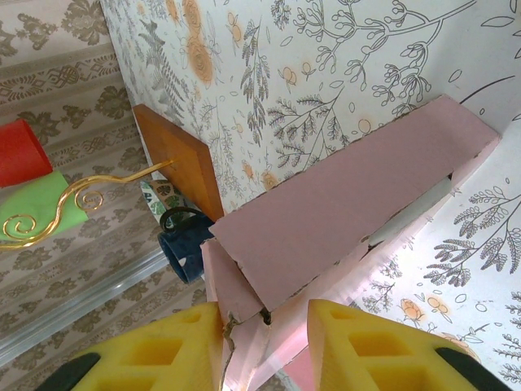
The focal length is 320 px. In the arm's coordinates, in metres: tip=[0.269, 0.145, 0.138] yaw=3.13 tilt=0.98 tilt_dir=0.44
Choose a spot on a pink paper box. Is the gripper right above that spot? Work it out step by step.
Pink paper box: pixel (291, 248)
Going straight down, the gripper lands at: (266, 316)
Error right in the picture: about -0.005 m (measured parallel to the ground, though from here the point appears right of the landing spot)
Error up in the picture: about 0.017 m
Picture right, in the arm's axes = (cos(yaw), sin(yaw)) = (cos(3.13), sin(3.13)) = (-1.000, 0.012)
Picture up, in the arm's axes = (-sin(yaw), cos(yaw)) = (-0.012, -1.000)
Move = error right * picture right + error up * picture up = -0.005 * (-1.000, 0.012) + 0.017 * (-0.012, -1.000) = (0.005, -0.017) m
Goal = tip + move = (0.269, 0.145) + (0.005, -0.017) = (0.274, 0.128) m
Length of the move = sqrt(0.005^2 + (-0.017)^2) = 0.018 m
Lined up (within 0.02 m)? 0.018 < 0.02, so yes
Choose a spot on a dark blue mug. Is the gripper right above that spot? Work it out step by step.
Dark blue mug: pixel (181, 238)
Going straight down, the gripper lands at: (266, 316)
Error right in the picture: about -0.262 m
Error up in the picture: about -0.282 m (measured parallel to the ground, though from here the point appears above the landing spot)
Picture right, in the arm's axes = (cos(yaw), sin(yaw)) = (cos(3.13), sin(3.13)) = (-1.000, 0.012)
Picture up, in the arm's axes = (-sin(yaw), cos(yaw)) = (-0.012, -1.000)
Move = error right * picture right + error up * picture up = -0.262 * (-1.000, 0.012) + (-0.282) * (-0.012, -1.000) = (0.265, 0.279) m
Goal = tip + move = (0.269, 0.145) + (0.265, 0.279) = (0.534, 0.424) m
Length of the move = sqrt(0.265^2 + 0.279^2) = 0.385 m
Lined up (within 0.02 m)? 0.385 >= 0.02, so no
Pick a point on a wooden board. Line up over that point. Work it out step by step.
Wooden board: pixel (192, 175)
Going straight down, the gripper lands at: (266, 316)
Error right in the picture: about -0.288 m
Error up in the picture: about -0.204 m (measured parallel to the ground, though from here the point appears above the landing spot)
Picture right, in the arm's axes = (cos(yaw), sin(yaw)) = (cos(3.13), sin(3.13)) = (-1.000, 0.012)
Picture up, in the arm's axes = (-sin(yaw), cos(yaw)) = (-0.012, -1.000)
Move = error right * picture right + error up * picture up = -0.288 * (-1.000, 0.012) + (-0.204) * (-0.012, -1.000) = (0.290, 0.201) m
Goal = tip + move = (0.269, 0.145) + (0.290, 0.201) = (0.559, 0.346) m
Length of the move = sqrt(0.290^2 + 0.201^2) = 0.353 m
Lined up before the move (within 0.02 m)? 0.353 >= 0.02, so no
